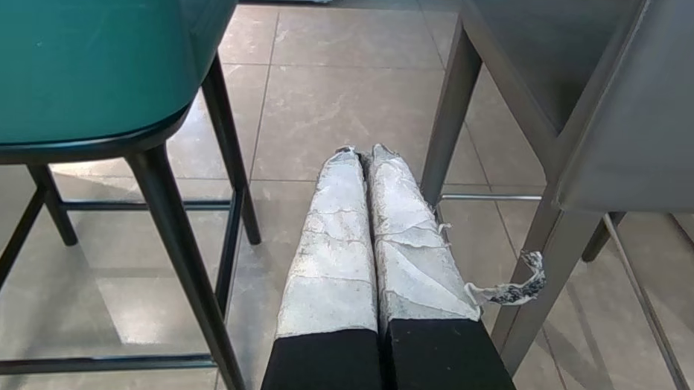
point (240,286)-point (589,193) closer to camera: Point (589,193).
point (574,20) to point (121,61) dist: 0.522 m.
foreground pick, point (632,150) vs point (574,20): Point (632,150).
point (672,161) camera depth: 0.376 m.
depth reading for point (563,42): 0.556 m.
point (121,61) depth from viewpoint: 0.360 m.
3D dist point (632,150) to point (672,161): 0.035 m.
